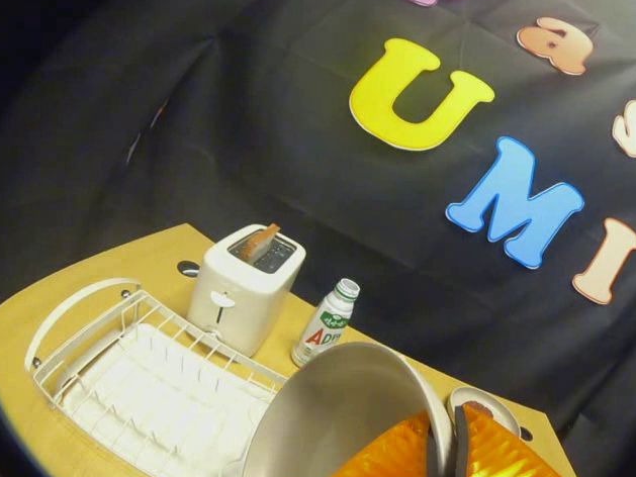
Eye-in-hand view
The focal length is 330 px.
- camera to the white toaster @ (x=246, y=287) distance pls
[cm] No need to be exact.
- 42 cm.
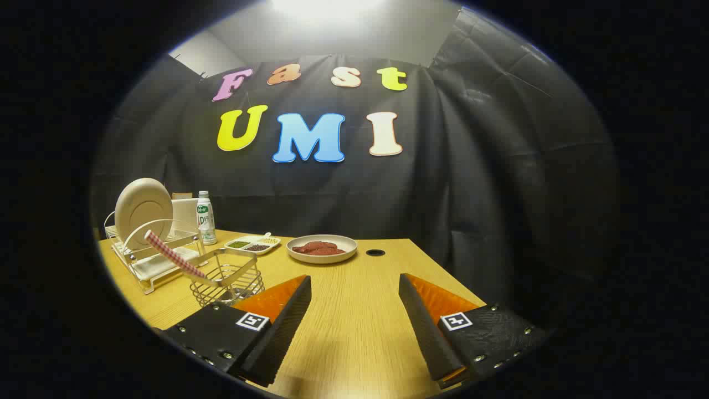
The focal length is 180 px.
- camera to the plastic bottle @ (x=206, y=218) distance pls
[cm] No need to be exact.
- 45 cm.
